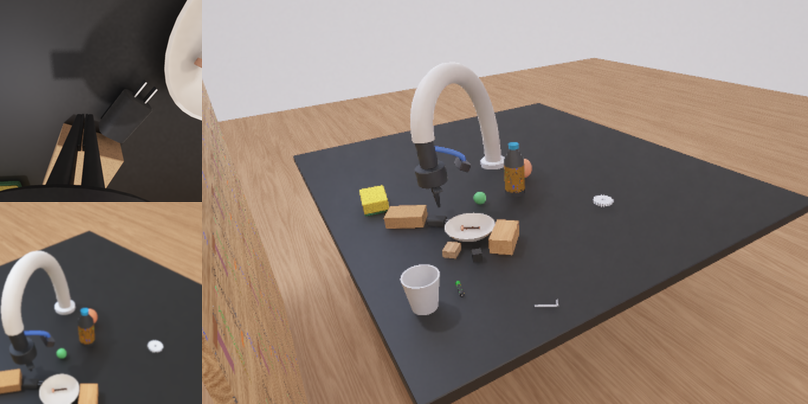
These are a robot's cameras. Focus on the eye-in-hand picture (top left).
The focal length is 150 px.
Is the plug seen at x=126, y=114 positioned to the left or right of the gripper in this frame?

right

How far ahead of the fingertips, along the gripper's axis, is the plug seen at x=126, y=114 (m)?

0.011

